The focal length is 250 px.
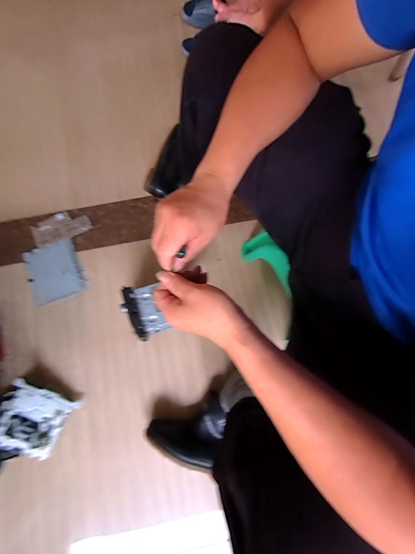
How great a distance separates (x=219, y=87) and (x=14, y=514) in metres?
1.103

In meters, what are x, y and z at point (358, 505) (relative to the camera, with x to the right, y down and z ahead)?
(0.124, 0.192, 0.248)

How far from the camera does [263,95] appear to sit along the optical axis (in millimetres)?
303

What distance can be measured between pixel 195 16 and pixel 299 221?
110.4 cm

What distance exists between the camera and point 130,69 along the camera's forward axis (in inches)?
54.48

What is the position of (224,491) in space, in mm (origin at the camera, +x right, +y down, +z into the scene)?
(16, 263, 339)

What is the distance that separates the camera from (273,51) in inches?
11.40

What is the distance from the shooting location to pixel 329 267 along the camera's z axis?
1.452 ft

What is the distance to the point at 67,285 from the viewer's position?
2.378 feet

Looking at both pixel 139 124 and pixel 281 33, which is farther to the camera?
pixel 139 124

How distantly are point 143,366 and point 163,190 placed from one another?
54.5cm

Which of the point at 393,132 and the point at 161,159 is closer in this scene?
the point at 393,132

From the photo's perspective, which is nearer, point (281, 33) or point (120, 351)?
point (281, 33)

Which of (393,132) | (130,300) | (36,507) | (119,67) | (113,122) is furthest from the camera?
(113,122)

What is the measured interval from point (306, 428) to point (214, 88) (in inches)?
19.06

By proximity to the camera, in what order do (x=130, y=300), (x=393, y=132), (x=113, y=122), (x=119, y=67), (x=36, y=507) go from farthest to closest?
(x=113, y=122), (x=119, y=67), (x=36, y=507), (x=130, y=300), (x=393, y=132)

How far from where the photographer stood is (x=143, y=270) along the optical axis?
2.548ft

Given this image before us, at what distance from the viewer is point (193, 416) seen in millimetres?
680

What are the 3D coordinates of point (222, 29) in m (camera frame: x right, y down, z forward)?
(0.021, -0.392, 0.370)

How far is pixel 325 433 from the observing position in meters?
0.256

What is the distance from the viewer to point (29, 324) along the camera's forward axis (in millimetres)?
685

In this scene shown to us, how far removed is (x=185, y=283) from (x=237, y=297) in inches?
20.73

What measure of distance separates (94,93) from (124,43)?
1.061ft
